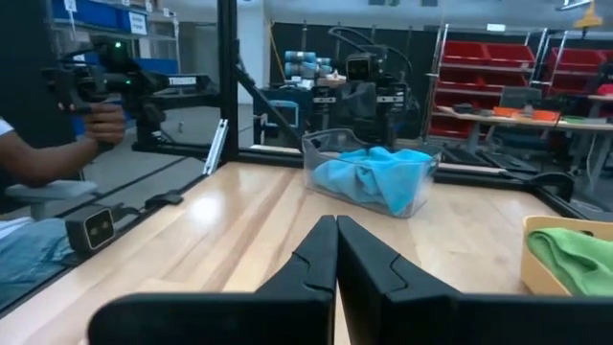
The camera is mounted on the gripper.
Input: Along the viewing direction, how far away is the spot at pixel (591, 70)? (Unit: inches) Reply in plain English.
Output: In camera coordinates, the spot at pixel (591, 70) has a depth of 138.7in.
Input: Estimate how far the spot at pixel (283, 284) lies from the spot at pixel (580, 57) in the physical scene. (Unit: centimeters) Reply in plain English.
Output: The actual distance between the spot at pixel (580, 57) and the spot at pixel (283, 284) is close to 485.5cm.
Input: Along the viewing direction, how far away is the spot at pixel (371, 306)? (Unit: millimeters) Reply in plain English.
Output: The distance between the lens and the spot at pixel (371, 306) is 66mm.
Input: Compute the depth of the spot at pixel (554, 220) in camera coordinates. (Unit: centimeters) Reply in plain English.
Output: From the viewpoint of this photo, the spot at pixel (554, 220) is 38.0cm away.
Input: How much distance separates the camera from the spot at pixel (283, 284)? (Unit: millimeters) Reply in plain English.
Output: Looking through the camera, the spot at pixel (283, 284) is about 60mm away.
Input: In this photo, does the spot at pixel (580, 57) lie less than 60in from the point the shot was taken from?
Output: no
